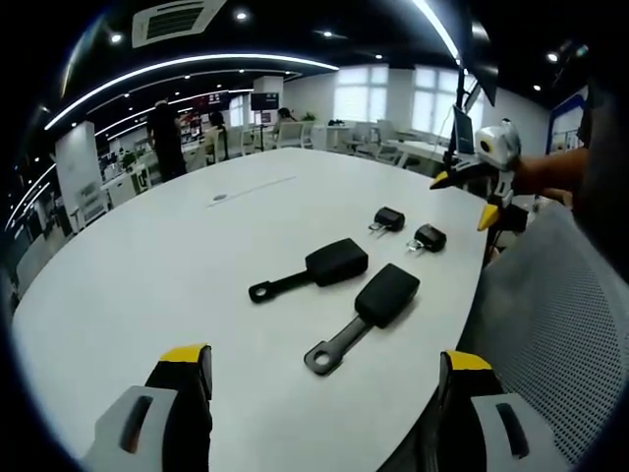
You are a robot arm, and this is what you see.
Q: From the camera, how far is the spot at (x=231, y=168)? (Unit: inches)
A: 28.8 in
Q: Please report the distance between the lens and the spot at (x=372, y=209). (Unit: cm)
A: 44.3 cm
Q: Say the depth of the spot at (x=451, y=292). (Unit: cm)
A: 25.7 cm
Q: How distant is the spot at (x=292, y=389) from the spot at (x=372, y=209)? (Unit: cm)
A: 38.1 cm
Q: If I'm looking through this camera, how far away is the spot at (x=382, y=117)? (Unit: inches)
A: 146.8 in
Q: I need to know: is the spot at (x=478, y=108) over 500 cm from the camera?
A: nope
